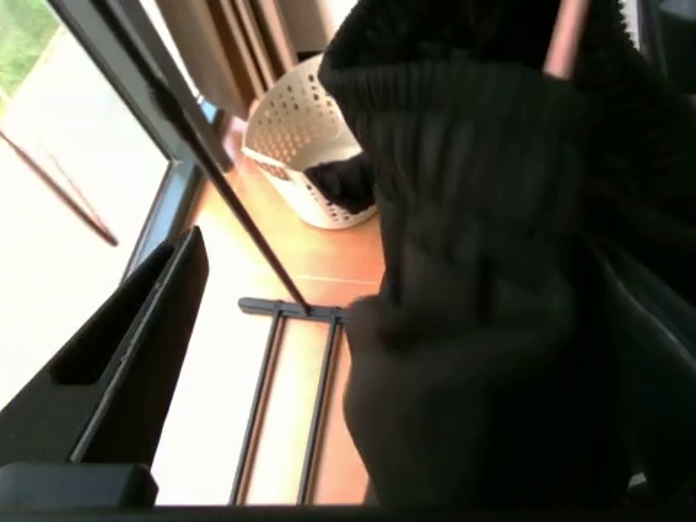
> distance from camera to point (271, 360)? A rough figure will do.
1.3 meters
> Need depth of point (322, 332) from the camera. A rough figure will do.
1.3 meters
> For point (229, 67) and point (7, 261), whose distance to the camera is larger?
Point (229, 67)
